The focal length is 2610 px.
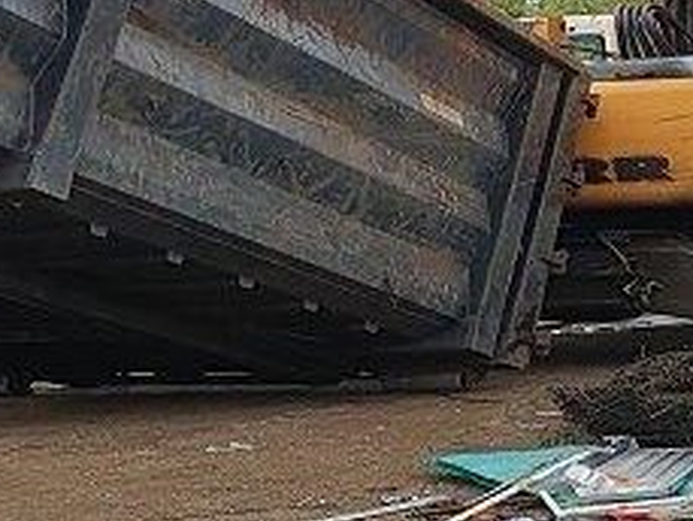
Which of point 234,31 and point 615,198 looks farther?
point 615,198

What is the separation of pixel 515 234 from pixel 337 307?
0.76 meters

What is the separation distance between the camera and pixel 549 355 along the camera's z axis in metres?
12.2

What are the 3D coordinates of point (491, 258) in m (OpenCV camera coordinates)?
(0.56, -0.01, 10.04)

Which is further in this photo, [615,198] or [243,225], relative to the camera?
[615,198]

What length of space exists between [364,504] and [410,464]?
2.73 feet

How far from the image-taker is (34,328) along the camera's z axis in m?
11.0

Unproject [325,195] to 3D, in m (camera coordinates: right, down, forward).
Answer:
(-0.07, -0.23, 9.17)

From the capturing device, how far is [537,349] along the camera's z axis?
37.6 feet

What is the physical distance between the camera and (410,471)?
850 centimetres

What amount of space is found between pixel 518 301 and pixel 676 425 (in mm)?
2217

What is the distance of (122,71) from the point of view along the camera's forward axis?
318 inches

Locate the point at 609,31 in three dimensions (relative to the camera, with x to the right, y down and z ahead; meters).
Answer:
(1.20, -1.04, 11.91)

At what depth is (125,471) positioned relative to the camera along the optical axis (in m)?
9.14

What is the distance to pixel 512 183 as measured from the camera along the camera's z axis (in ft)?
32.6

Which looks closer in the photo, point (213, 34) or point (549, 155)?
point (213, 34)

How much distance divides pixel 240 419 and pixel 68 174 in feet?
9.10

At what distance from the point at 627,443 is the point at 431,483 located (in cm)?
63

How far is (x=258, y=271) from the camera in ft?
30.4

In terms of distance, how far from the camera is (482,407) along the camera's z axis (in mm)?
10330

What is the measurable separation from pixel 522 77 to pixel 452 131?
1.63 ft
